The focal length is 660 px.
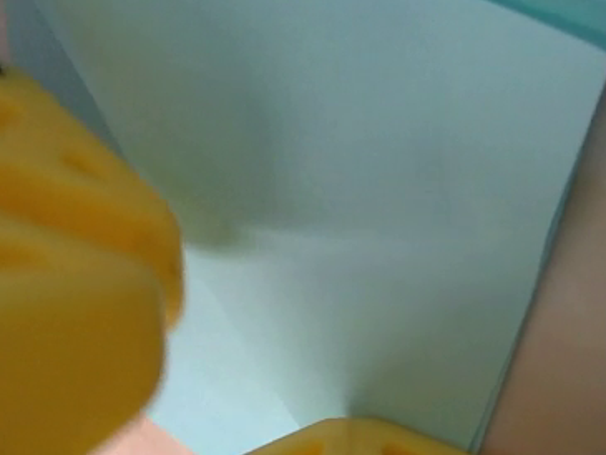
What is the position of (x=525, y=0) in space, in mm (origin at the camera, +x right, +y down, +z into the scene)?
(21, -21, 59)

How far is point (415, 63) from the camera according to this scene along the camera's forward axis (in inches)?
2.69

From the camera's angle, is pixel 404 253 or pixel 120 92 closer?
pixel 404 253

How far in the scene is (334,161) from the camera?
0.08 meters

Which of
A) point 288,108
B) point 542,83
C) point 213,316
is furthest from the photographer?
point 213,316

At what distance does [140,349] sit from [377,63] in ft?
0.13

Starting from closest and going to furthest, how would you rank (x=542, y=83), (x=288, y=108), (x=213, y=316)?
1. (x=542, y=83)
2. (x=288, y=108)
3. (x=213, y=316)

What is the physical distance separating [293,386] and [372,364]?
0.66 inches

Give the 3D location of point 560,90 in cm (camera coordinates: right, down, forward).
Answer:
(2.4, -1.3, 6.0)

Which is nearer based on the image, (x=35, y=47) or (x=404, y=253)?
(x=404, y=253)

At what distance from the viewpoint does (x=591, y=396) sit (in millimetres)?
69

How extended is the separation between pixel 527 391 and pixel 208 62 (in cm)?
5.7

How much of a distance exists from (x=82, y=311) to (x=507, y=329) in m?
0.04

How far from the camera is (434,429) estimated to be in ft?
0.28

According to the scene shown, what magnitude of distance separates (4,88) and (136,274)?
3.3 cm

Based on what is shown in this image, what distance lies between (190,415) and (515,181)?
3.13 inches

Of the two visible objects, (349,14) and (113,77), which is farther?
(113,77)

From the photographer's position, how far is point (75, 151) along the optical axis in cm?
7.5

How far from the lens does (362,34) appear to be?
0.07 meters

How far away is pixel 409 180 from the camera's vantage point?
74 mm

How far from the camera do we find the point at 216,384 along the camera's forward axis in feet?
0.37

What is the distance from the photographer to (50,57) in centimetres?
10.7

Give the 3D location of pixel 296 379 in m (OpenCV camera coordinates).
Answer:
(-0.001, 0.023, 0.098)
